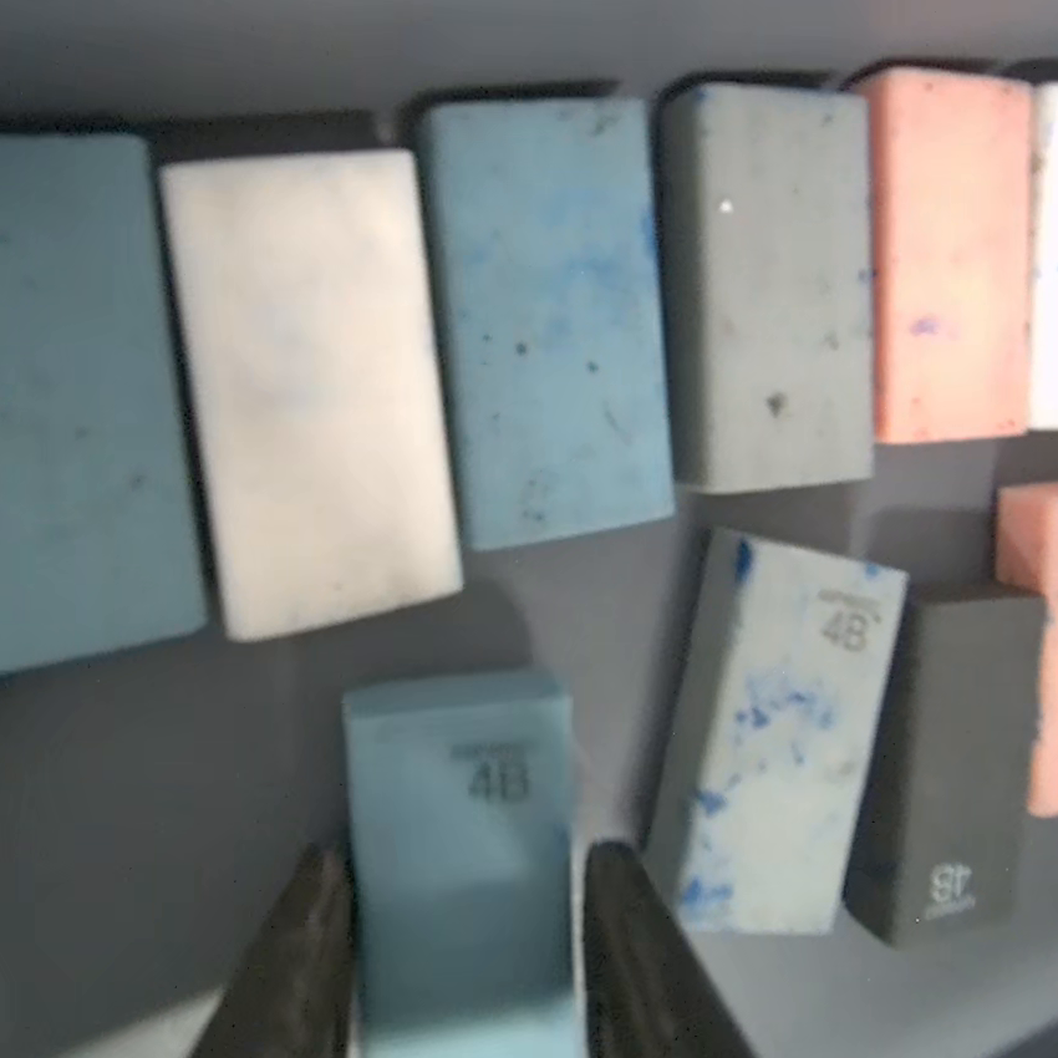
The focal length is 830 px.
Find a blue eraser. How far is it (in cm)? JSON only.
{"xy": [459, 898], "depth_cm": 8.6}
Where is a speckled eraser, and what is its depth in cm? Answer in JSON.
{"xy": [777, 730], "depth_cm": 10.1}
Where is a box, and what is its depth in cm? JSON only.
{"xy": [13, 871], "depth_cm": 8.6}
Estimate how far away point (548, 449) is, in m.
0.090
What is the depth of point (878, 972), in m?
0.128
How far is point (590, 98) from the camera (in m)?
0.090
